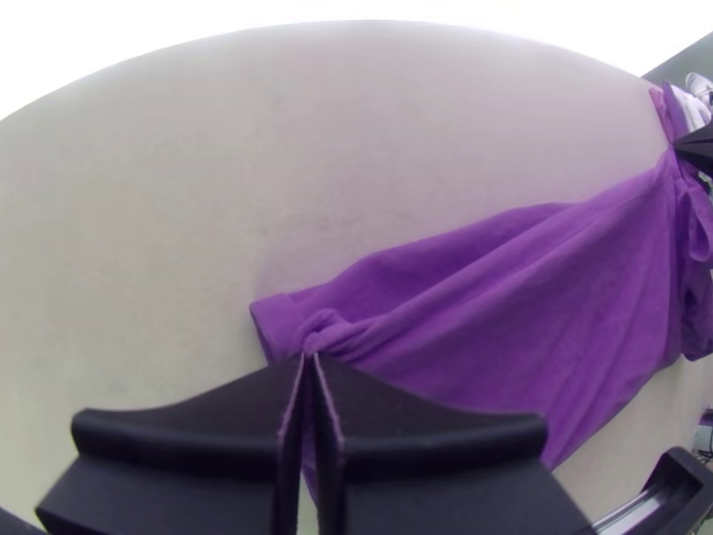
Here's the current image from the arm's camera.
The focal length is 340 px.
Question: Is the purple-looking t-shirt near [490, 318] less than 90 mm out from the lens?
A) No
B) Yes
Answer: A)

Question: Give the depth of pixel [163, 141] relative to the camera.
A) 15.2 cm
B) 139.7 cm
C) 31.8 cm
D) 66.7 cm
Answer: A)

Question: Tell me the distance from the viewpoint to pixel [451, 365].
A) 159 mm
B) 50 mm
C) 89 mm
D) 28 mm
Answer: A)

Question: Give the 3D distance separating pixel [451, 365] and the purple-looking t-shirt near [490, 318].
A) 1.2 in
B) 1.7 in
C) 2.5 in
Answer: A)

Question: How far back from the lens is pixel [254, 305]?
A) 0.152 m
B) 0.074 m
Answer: A)

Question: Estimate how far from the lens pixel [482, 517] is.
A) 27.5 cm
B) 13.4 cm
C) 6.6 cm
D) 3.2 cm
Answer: D)

